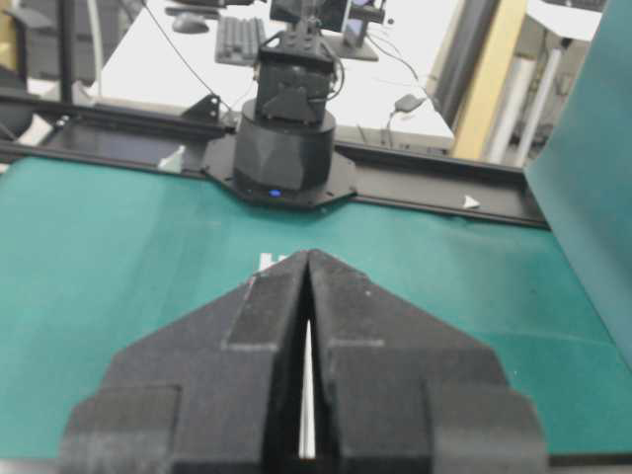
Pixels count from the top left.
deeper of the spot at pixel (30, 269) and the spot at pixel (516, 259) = the spot at pixel (516, 259)
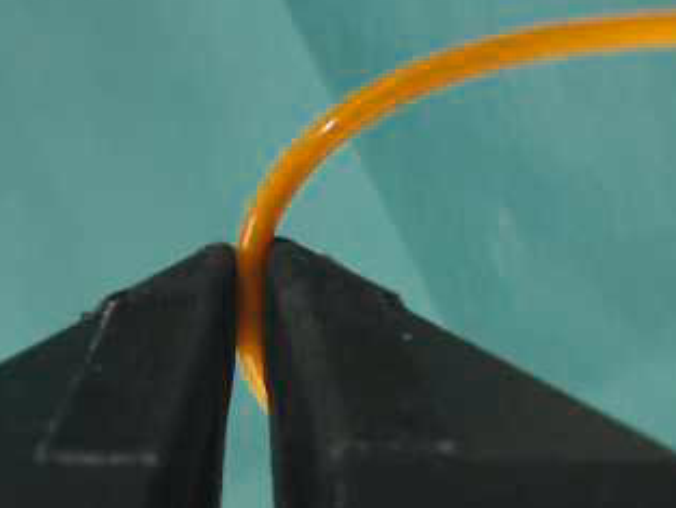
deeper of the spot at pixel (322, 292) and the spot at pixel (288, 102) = the spot at pixel (288, 102)
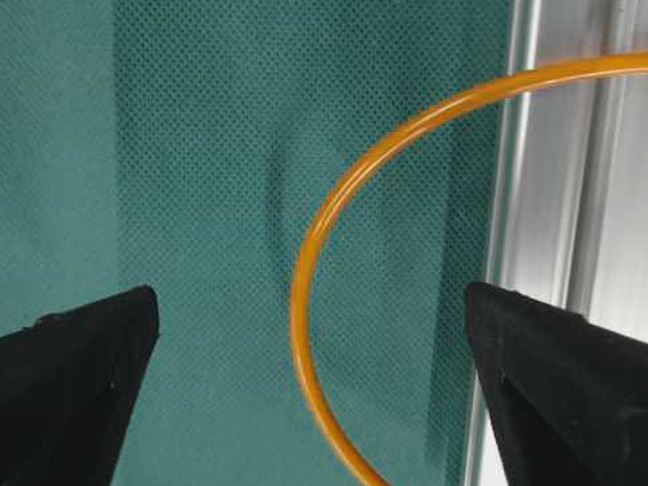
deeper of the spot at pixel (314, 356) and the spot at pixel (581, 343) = the spot at pixel (314, 356)
